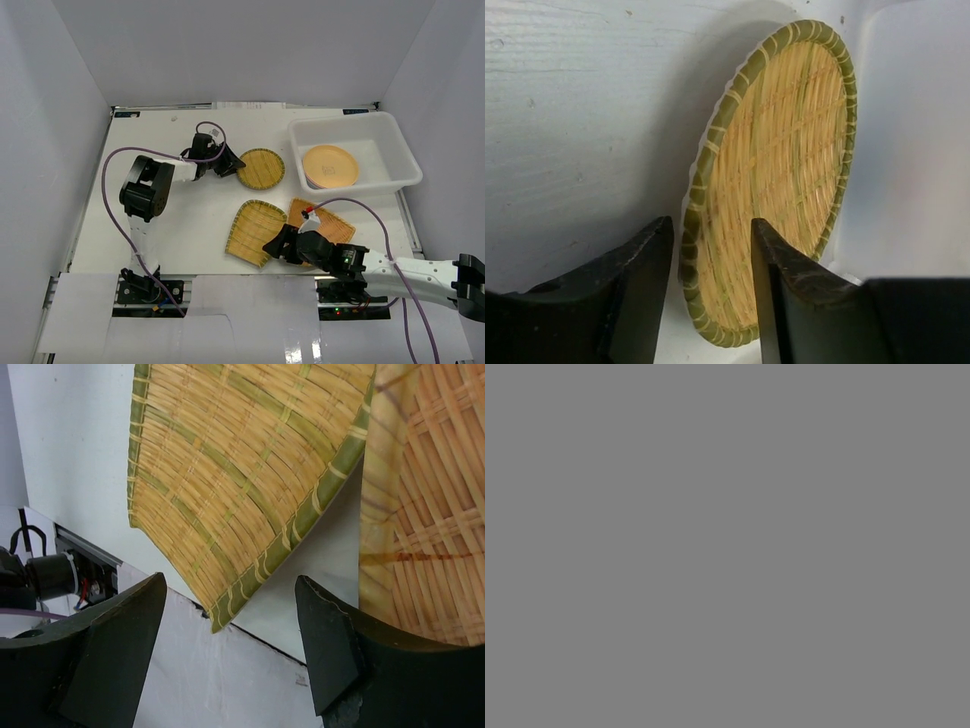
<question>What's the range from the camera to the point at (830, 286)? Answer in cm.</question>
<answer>7.6</answer>
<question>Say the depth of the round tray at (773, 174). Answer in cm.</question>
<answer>20.2</answer>
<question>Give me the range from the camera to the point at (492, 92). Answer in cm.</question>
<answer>8.6</answer>
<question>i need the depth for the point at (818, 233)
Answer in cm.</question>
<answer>26.2</answer>
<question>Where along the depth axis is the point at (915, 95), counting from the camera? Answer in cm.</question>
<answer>26.2</answer>
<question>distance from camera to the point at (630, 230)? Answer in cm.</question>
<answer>13.5</answer>
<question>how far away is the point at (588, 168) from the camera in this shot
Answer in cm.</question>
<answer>11.3</answer>
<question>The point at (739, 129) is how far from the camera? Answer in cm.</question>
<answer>15.3</answer>
